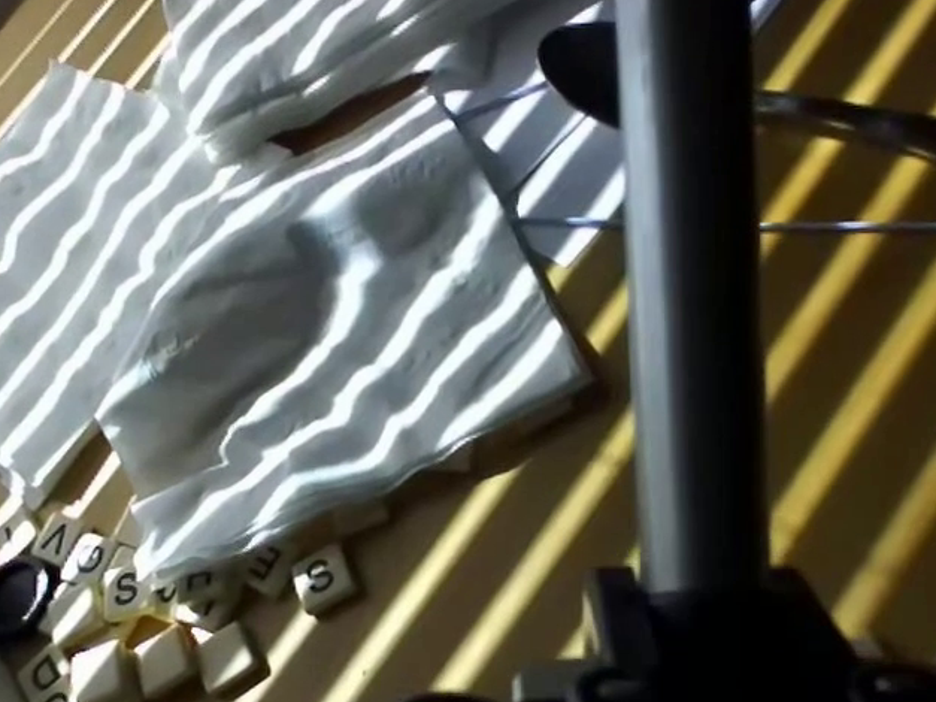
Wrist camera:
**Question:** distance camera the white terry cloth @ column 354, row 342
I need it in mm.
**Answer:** Around 381 mm.

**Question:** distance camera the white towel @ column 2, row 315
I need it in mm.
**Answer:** Around 458 mm.

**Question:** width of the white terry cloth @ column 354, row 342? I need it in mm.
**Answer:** Around 157 mm.

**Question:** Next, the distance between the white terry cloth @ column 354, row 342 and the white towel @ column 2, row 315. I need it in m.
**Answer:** Around 0.177 m.

